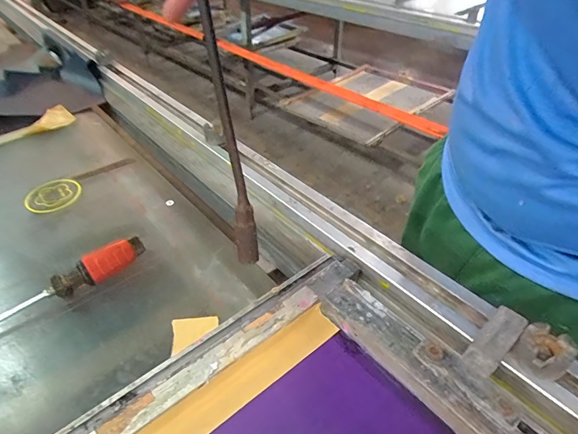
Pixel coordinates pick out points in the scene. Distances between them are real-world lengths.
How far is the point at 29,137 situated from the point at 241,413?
63.0 centimetres

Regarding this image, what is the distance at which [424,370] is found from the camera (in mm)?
335

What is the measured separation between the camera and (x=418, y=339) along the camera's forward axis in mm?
358

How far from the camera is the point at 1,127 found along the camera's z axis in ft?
2.28

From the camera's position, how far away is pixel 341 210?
486 millimetres

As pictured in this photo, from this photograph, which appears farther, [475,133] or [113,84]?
[113,84]

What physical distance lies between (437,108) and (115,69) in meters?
1.55

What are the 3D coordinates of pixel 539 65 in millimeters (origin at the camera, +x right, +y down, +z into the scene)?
(167, -102, 272)

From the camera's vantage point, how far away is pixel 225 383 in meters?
0.34

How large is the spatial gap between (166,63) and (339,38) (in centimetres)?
118.0

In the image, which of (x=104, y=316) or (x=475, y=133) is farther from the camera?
(x=104, y=316)

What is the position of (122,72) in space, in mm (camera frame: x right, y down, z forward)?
(-387, -335, 849)

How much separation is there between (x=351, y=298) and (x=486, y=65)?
234 millimetres

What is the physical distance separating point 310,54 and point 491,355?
273.3cm

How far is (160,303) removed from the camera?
421 millimetres

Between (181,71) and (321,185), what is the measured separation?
143.5 centimetres

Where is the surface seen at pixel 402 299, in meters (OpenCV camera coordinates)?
(0.116, 0.085, 0.404)

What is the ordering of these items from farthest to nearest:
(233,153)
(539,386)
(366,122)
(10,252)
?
(366,122) > (10,252) > (539,386) > (233,153)

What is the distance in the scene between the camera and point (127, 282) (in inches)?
16.77

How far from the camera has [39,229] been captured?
0.49 meters

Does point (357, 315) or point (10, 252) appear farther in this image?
point (10, 252)

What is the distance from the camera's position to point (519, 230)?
0.37 metres

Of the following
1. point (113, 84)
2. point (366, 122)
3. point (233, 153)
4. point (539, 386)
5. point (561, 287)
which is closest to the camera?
point (233, 153)
